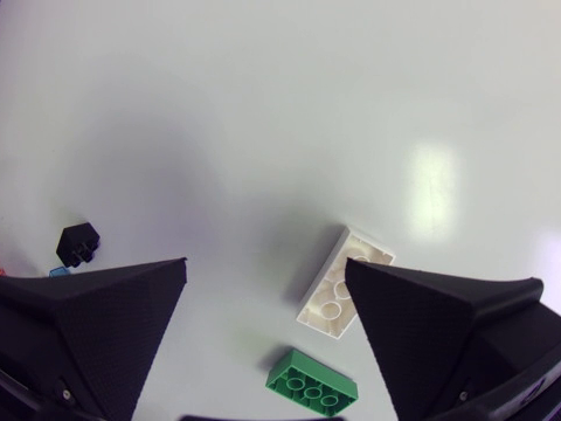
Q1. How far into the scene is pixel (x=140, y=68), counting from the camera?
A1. ~16.8cm

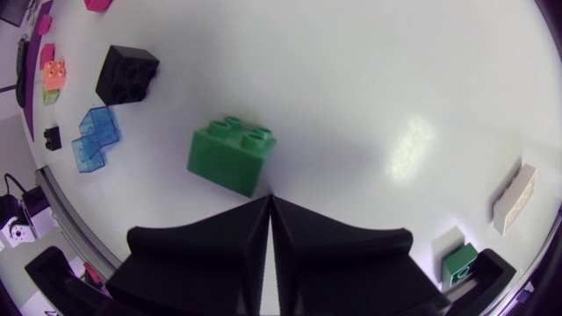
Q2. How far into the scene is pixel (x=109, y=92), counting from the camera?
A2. ~8.1cm

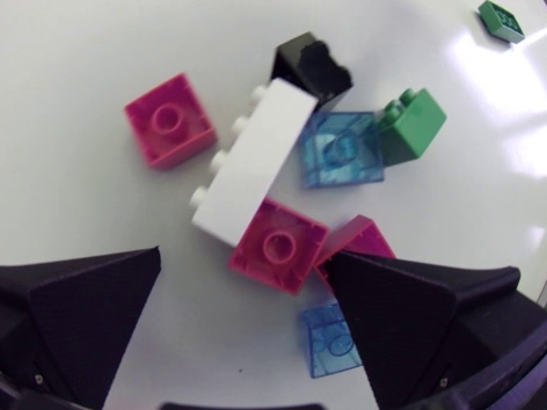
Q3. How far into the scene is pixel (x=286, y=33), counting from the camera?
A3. ~12.6cm

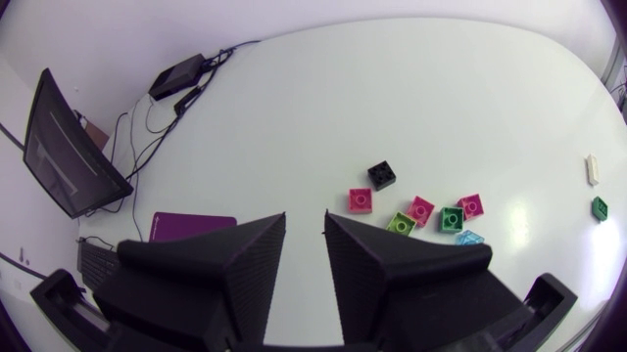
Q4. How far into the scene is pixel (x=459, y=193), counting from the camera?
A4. ~26.6cm

